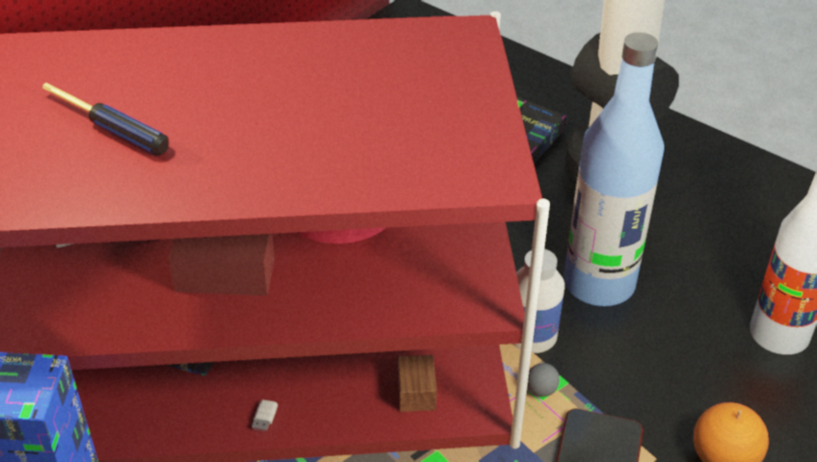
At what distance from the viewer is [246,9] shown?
1.44 meters

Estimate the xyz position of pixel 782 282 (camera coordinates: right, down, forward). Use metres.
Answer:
(0.355, 0.049, 1.098)

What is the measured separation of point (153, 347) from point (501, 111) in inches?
13.53

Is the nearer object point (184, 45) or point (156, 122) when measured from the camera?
point (156, 122)

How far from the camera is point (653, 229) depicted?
4.214ft

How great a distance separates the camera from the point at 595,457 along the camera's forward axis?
105.0cm

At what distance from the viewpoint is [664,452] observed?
1.06m

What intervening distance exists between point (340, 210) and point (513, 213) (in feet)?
0.42

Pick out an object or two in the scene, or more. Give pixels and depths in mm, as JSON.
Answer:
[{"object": "plug", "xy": [264, 415], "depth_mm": 1062}, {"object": "block", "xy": [223, 264], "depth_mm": 963}]

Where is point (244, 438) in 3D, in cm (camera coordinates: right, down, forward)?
(-14.9, 18.9, 105.2)

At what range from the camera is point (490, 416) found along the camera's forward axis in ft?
3.52

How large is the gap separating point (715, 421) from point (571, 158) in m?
0.40

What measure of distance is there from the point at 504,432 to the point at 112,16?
622 millimetres

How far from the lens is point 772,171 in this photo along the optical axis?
1358 mm

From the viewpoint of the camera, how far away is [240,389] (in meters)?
1.09

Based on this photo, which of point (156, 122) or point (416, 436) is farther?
point (416, 436)

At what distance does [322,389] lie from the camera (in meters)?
1.09

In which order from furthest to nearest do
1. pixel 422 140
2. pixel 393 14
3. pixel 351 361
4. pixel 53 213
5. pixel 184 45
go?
1. pixel 393 14
2. pixel 351 361
3. pixel 184 45
4. pixel 422 140
5. pixel 53 213
